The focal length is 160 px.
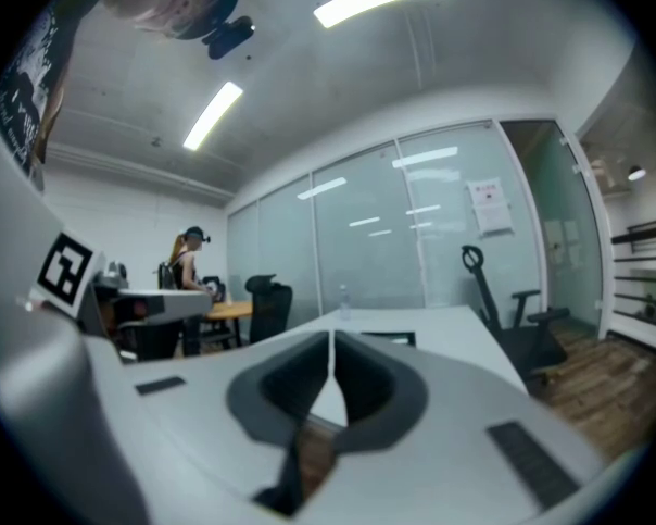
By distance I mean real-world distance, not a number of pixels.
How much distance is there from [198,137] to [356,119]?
2085 millimetres

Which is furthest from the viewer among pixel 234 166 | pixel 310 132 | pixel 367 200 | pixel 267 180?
pixel 234 166

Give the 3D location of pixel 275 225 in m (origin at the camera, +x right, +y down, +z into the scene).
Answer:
(-0.762, -0.528, 2.250)

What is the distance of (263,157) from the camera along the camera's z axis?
8.359ft

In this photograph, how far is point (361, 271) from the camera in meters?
1.574

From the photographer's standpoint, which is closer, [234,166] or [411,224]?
[411,224]

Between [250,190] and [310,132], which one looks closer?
[310,132]

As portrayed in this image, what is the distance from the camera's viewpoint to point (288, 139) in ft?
7.267

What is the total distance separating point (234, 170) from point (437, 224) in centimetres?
404.7

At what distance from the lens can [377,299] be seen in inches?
58.44

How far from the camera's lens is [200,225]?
2.801 meters

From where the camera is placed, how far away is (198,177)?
2.792 m

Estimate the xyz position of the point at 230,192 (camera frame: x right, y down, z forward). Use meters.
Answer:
(-2.114, -1.479, 3.046)

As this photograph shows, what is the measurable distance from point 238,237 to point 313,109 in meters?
2.546

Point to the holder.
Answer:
(387, 338)

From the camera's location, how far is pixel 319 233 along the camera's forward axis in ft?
6.047

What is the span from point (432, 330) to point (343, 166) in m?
1.792

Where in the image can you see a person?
[187, 277]

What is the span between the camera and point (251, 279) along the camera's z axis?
123.0cm
